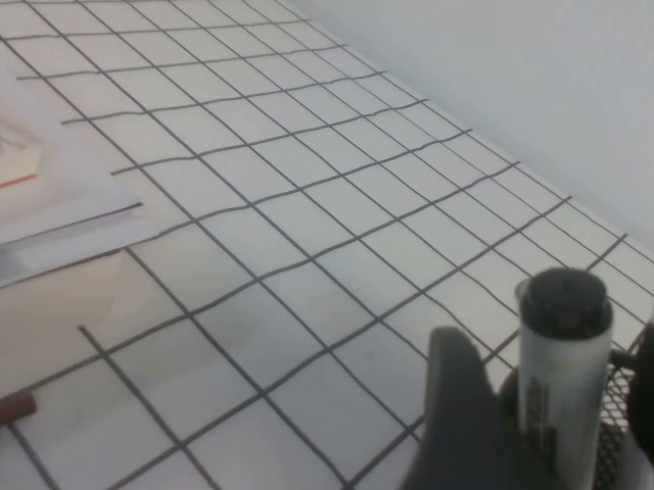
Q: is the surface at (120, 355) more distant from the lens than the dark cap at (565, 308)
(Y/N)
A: Y
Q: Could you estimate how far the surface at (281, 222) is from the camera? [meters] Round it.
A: 0.34 metres
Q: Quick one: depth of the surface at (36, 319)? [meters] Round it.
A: 0.23 metres
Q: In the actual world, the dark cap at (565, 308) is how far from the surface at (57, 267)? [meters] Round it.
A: 0.17 metres
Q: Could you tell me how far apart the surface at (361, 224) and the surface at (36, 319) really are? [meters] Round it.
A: 0.19 metres
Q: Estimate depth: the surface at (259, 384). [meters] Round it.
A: 0.25 metres
